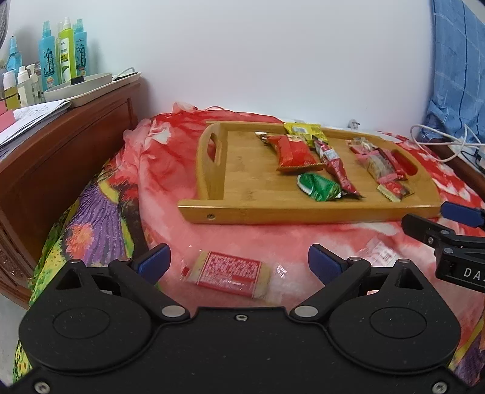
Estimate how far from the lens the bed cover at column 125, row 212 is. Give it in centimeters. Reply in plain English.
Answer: Somewhere near 22.4 centimeters.
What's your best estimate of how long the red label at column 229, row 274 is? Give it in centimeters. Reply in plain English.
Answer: 4.7 centimeters or so.
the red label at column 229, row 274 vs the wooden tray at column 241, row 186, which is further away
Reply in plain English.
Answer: My answer is the wooden tray.
